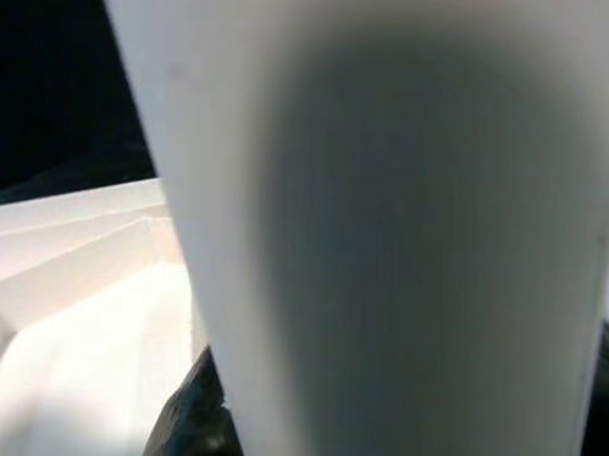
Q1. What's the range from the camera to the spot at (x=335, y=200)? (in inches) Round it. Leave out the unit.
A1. 2

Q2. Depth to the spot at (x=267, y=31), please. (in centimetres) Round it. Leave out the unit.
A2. 4

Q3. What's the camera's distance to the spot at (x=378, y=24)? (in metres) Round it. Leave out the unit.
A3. 0.04

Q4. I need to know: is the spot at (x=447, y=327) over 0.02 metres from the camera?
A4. yes

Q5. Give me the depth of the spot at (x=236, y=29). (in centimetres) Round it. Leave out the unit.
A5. 4

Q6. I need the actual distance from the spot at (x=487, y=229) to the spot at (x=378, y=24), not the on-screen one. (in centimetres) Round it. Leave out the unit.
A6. 2

